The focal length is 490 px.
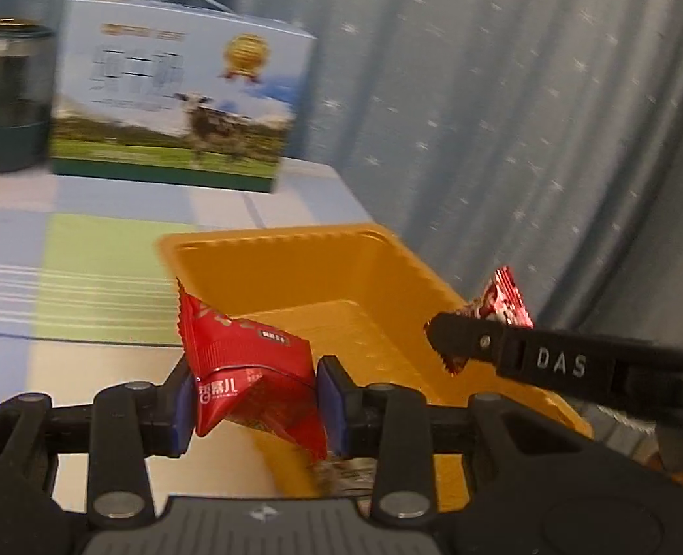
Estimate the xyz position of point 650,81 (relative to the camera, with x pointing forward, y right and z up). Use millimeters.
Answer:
(925, 758, 439)

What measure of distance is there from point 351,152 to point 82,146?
0.502 metres

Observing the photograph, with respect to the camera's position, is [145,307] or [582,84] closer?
[145,307]

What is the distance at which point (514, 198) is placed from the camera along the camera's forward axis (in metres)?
1.096

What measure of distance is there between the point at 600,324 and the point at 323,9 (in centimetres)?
111.8

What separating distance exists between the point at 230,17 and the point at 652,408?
1.697ft

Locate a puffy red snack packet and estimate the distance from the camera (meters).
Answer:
(249, 369), 0.132 meters

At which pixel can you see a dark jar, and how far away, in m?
(4, 102), 0.408 m

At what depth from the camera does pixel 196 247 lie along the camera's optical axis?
0.340 meters

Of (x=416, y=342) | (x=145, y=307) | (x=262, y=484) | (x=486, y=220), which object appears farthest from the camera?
(x=486, y=220)

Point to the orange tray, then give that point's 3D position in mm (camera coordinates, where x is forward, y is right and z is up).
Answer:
(275,252), at (386, -52, 20)

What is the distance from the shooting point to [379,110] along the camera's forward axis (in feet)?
2.712

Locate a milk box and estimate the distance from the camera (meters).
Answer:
(177, 95), 0.489 meters

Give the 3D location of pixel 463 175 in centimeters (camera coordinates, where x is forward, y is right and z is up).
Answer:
(106.1, 28.0, 22.3)

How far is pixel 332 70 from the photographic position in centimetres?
73.8

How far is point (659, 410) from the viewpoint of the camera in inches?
4.35

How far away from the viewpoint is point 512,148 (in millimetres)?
1044

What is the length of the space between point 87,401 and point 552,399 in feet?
1.034

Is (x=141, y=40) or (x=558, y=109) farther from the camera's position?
(x=558, y=109)

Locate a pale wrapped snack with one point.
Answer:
(344, 467)

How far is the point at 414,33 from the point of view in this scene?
75.6 centimetres

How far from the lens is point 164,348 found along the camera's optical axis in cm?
33.6
